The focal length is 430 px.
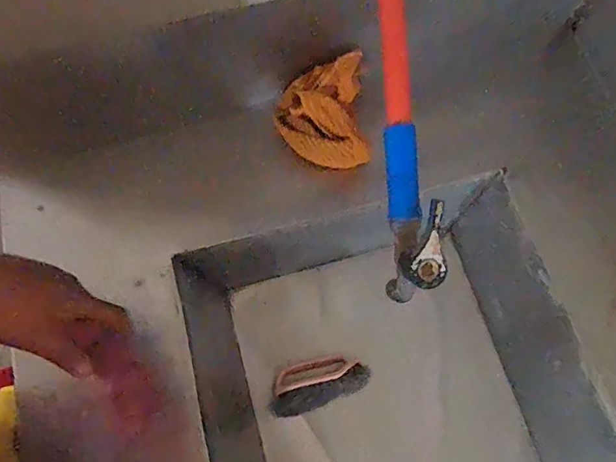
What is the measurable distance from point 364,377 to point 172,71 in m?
0.499

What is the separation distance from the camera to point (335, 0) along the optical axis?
0.527m

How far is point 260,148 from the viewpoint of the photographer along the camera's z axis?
23.46 inches

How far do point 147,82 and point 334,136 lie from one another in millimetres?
247

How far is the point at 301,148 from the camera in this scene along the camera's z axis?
0.596m

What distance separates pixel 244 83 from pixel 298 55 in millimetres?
81

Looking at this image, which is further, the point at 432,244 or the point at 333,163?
the point at 333,163

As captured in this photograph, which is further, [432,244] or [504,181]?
[504,181]

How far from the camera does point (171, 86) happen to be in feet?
1.794

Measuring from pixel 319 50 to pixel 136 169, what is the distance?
0.301 m

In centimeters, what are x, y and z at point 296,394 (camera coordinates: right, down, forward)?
(-1.8, 25.3, 65.8)

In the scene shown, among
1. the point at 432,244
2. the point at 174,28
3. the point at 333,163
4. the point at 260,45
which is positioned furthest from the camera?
the point at 333,163

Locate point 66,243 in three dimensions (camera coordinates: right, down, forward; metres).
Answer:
(-0.343, 0.018, 0.609)

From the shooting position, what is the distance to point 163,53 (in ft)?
1.652

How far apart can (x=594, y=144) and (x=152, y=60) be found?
60.4 cm

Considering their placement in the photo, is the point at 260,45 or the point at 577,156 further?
the point at 577,156

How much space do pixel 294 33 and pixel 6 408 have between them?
0.575 meters

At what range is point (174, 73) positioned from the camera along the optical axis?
53.2 cm

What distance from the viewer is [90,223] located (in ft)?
2.020

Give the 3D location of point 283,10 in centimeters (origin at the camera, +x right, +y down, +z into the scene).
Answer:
(-2.9, -26.3, 51.7)

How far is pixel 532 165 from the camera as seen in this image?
635 millimetres

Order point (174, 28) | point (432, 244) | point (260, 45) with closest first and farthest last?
point (432, 244), point (174, 28), point (260, 45)

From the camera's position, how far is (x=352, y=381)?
64.4 cm
